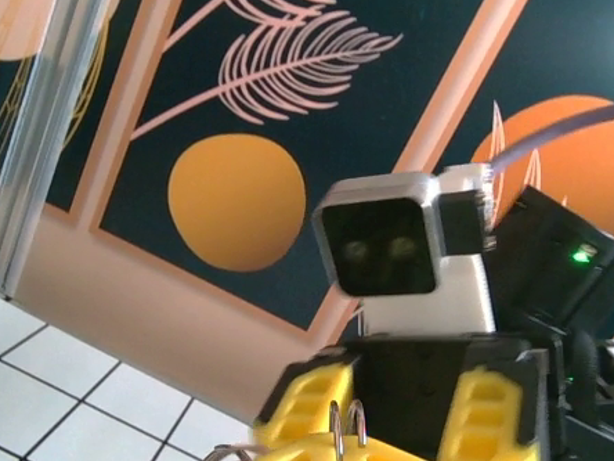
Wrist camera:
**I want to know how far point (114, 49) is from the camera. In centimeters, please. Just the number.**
67.4

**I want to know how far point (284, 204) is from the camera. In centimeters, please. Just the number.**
69.4

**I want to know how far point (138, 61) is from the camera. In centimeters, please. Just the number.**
67.4

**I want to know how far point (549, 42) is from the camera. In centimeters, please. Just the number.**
60.8

